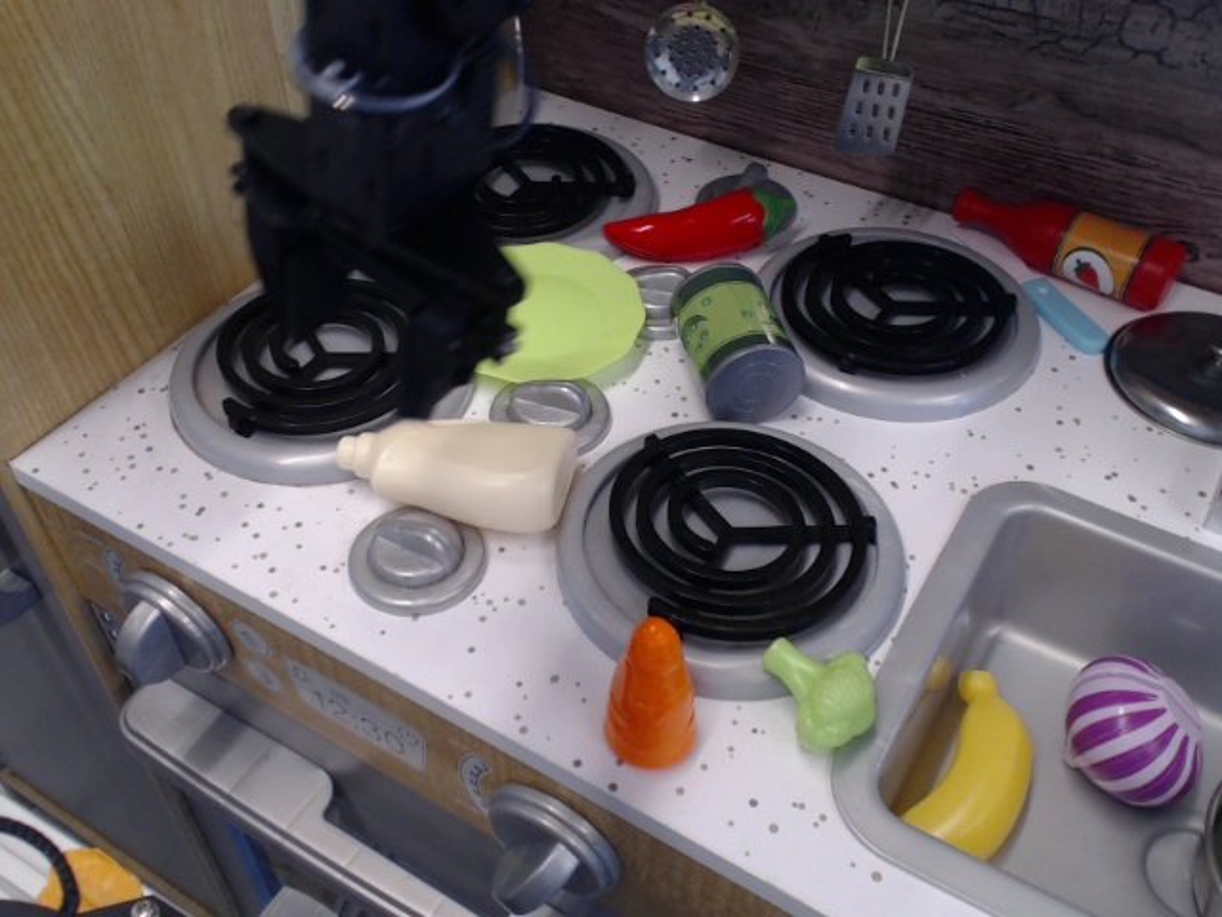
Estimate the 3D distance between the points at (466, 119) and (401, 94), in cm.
3.7
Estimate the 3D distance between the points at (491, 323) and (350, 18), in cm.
8.8
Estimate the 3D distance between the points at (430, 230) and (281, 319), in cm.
7.6
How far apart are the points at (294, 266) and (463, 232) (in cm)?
6.7
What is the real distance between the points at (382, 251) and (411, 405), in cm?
4.8
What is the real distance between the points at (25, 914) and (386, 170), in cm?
19.3
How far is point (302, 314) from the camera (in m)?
0.373
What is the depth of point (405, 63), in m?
0.273
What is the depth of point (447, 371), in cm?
33.2
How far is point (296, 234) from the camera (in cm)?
34.5
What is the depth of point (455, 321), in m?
0.317
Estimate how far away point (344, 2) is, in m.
0.265
